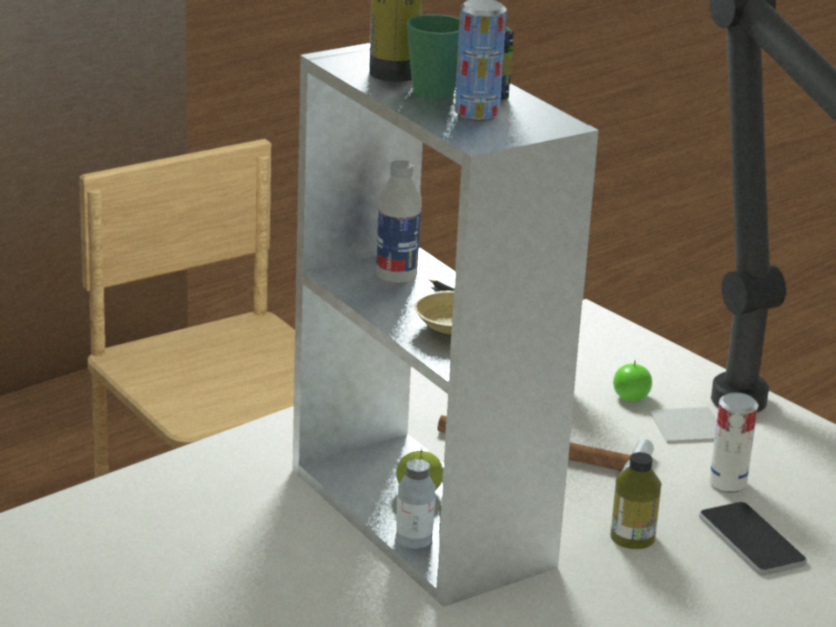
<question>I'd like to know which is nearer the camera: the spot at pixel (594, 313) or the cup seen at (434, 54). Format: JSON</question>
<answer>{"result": "cup seen at (434, 54)"}</answer>
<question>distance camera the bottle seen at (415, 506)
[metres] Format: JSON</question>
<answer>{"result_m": 2.56}</answer>
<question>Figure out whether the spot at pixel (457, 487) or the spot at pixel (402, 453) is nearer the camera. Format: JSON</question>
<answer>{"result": "spot at pixel (457, 487)"}</answer>
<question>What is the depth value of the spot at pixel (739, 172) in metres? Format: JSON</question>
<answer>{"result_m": 2.88}</answer>
